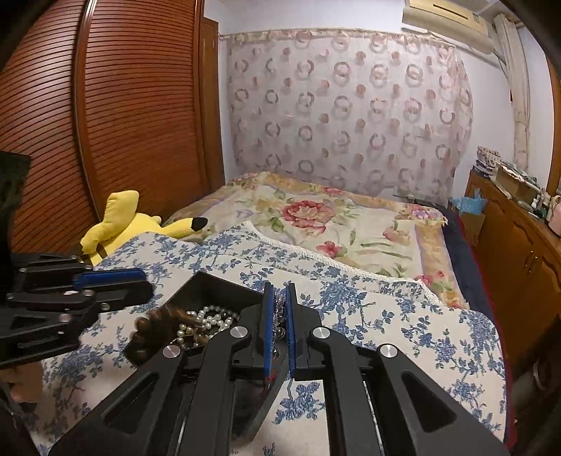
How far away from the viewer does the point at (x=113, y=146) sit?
62.3 centimeters

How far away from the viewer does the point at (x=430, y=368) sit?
16.1 centimeters

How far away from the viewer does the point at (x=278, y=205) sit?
112.1 centimeters

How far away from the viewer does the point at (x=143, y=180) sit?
83.3 centimeters

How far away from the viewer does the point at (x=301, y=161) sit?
196.4 centimeters

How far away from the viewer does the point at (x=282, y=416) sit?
14.4 centimeters

